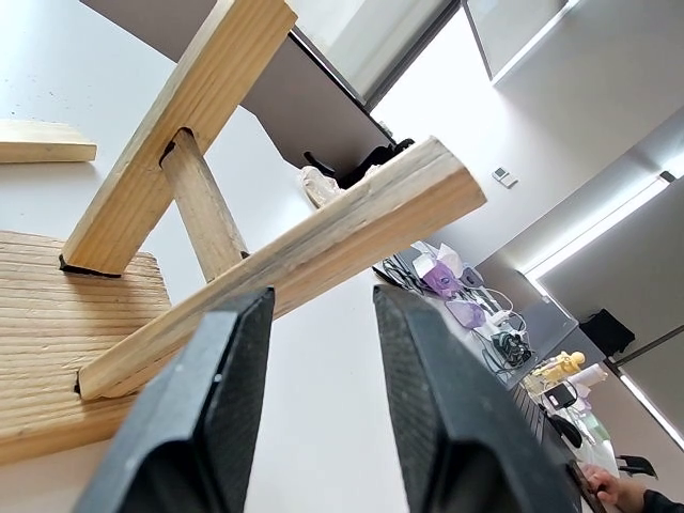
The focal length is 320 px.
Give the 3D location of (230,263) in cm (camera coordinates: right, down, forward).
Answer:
(-4.9, -0.5, 15.3)

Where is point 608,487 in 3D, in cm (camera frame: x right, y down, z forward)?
(66.1, 51.4, 77.0)

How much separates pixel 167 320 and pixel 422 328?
119 millimetres

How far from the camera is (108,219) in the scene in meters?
0.203

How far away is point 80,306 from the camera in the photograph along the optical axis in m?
0.198

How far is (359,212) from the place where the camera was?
0.107 m

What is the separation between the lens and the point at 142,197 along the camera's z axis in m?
0.206

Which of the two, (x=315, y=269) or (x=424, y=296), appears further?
(x=424, y=296)

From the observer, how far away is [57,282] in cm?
19.7

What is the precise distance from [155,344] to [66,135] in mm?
278

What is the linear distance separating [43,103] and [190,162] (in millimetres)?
277

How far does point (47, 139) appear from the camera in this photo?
0.279 meters

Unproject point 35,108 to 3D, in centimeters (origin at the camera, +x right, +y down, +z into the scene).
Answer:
(-29.0, -16.2, 30.9)

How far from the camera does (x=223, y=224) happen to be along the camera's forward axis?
161 millimetres

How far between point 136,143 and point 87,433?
16.3 centimetres

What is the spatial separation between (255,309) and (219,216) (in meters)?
0.093

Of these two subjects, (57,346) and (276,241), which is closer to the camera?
(276,241)

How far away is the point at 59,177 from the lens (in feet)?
0.915

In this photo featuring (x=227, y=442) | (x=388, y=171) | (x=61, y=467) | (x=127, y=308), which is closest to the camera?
(x=227, y=442)

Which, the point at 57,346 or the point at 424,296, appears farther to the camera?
the point at 424,296

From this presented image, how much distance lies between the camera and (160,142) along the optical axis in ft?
0.634

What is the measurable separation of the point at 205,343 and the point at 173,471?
2.4 centimetres

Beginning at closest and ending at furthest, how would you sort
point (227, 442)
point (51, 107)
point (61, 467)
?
point (227, 442) → point (61, 467) → point (51, 107)
